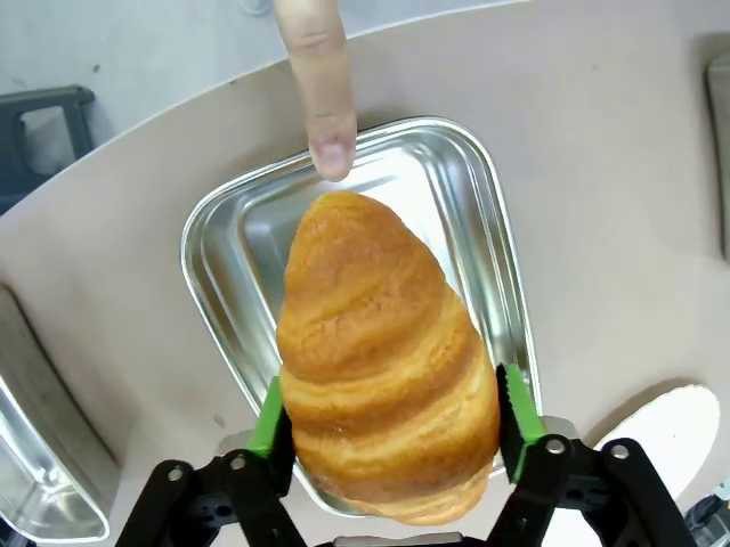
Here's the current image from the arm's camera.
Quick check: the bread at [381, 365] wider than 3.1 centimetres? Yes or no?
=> yes
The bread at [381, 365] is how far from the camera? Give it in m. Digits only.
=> 0.102
